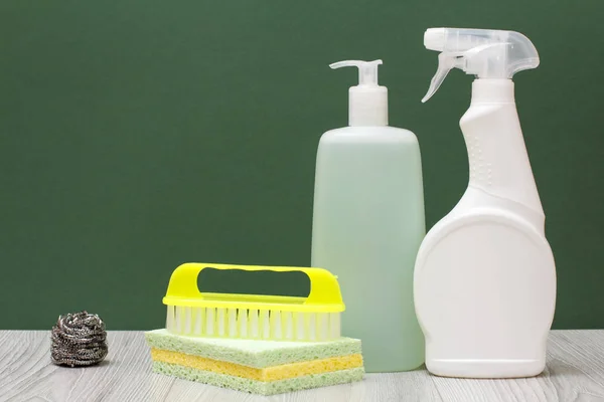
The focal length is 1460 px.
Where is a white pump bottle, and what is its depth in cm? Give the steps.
Position in the image: (486, 227)
Edges: (486, 375), (489, 31)
Size in the image = √((489 - 486)² + (375 - 31)²) = 344 px
True size ≈ 26.5 cm
Distance from the camera = focal length × true size / size in the image = 1460 × 26.5 / 344 = 112.5 cm
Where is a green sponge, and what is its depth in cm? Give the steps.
Position in the image: (252, 349)
Edges: (149, 345), (358, 353)
Size in the image = √((358 - 149)² + (353 - 345)²) = 209 px
True size ≈ 15.5 cm
Distance from the camera = focal length × true size / size in the image = 1460 × 15.5 / 209 = 108.3 cm
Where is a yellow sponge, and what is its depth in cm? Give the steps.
Position in the image: (260, 372)
Edges: (151, 358), (360, 366)
Size in the image = √((360 - 151)² + (366 - 358)²) = 209 px
True size ≈ 15.6 cm
Distance from the camera = focal length × true size / size in the image = 1460 × 15.6 / 209 = 109.0 cm
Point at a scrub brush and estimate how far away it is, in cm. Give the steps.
Position in the image: (254, 308)
Edges: (163, 302), (340, 312)
Size in the image = √((340 - 163)² + (312 - 302)²) = 177 px
True size ≈ 13.5 cm
Distance from the camera = focal length × true size / size in the image = 1460 × 13.5 / 177 = 111.4 cm
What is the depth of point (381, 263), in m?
1.139
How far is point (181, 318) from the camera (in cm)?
113.0
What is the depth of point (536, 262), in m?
1.122
